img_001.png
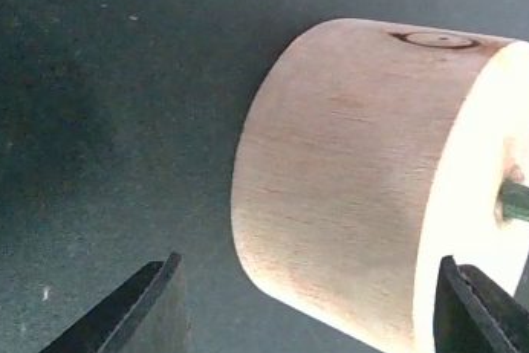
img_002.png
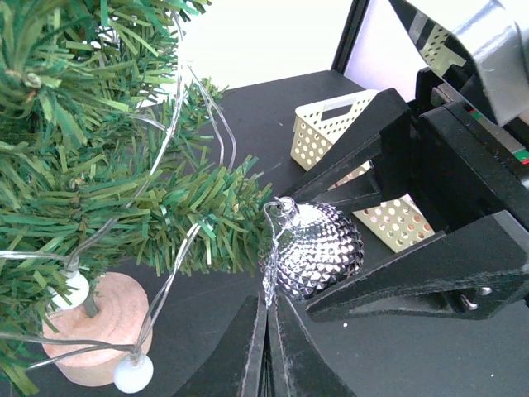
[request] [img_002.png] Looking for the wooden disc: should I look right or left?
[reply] Left.
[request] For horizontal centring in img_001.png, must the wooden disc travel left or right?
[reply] Left.
